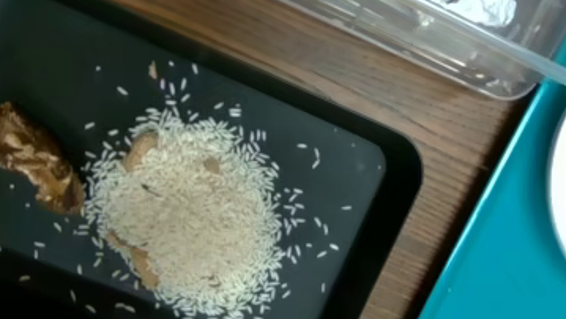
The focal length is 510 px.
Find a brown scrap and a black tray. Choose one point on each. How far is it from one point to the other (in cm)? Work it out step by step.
Brown scrap: pixel (21, 144), depth ~ 27.4 cm
Black tray: pixel (24, 41), depth ~ 28.9 cm
Difference in the image plane ~ 5.9 cm
Depth difference = 28.9 - 27.4 = 1.5 cm
Total distance = sqrt(difference in the image plane**2 + depth difference**2) = sqrt(5.9**2 + 1.5**2) = 6.1 cm
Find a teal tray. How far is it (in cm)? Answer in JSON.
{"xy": [511, 303], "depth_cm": 34.1}
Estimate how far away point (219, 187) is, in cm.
30.4
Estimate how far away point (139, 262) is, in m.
0.309
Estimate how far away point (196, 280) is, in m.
0.314
